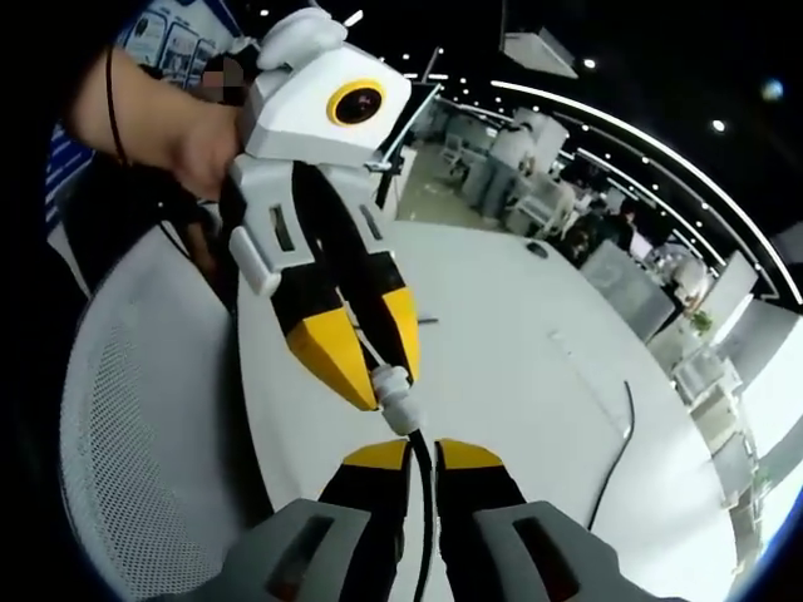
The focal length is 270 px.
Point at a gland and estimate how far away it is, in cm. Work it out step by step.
Position in the image: (395, 394)
Opposite edges: (380, 405), (413, 394)
Apparent size = sqrt((413 - 380)^2 + (405 - 394)^2) = 35 px
Actual size: about 1.4 cm
Distance = focal length * actual size / apparent size = 270 * 1.4 / 35 = 10.8 cm
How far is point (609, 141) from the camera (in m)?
3.238
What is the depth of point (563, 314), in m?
0.644
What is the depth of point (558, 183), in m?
2.400
